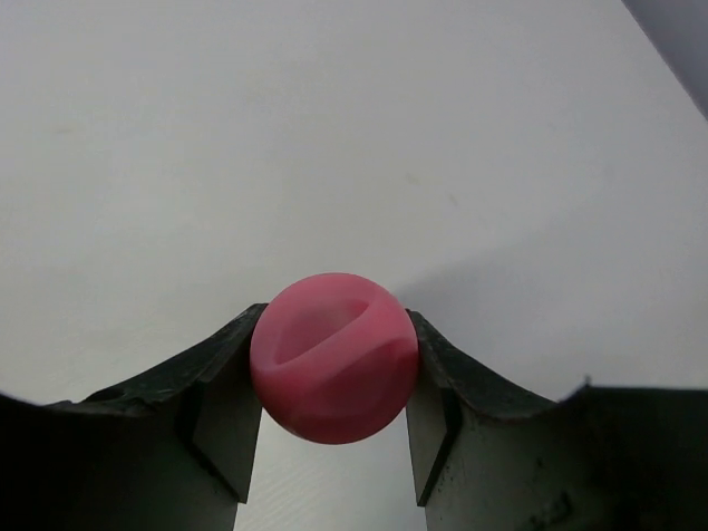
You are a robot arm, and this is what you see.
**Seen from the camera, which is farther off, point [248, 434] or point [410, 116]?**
Point [410, 116] is further.

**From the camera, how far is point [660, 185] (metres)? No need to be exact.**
Somewhere near 0.39 m.

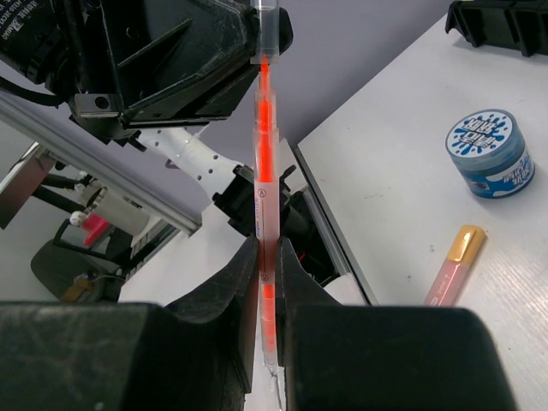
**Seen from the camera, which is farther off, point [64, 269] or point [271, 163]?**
Point [64, 269] is further.

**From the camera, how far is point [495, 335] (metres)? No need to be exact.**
Somewhere near 0.29 m.

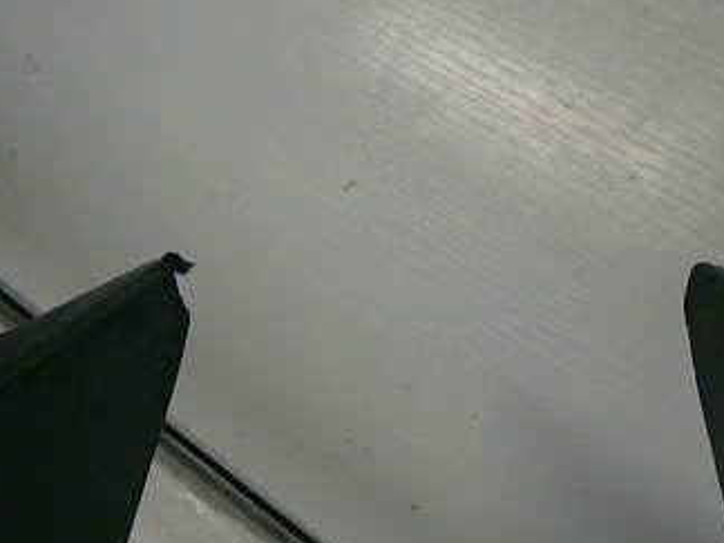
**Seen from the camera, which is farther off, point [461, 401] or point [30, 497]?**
Point [461, 401] is further.

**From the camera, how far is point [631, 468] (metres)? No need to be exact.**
Somewhere near 0.27 m.

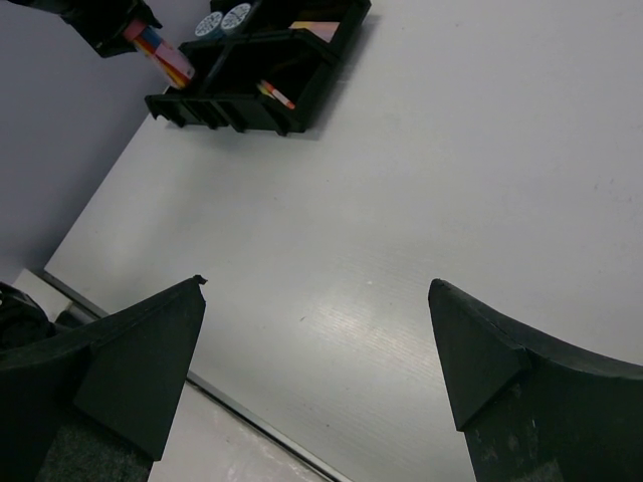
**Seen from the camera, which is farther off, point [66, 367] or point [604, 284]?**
Point [604, 284] is further.

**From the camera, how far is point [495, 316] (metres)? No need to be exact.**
Somewhere near 0.10 m.

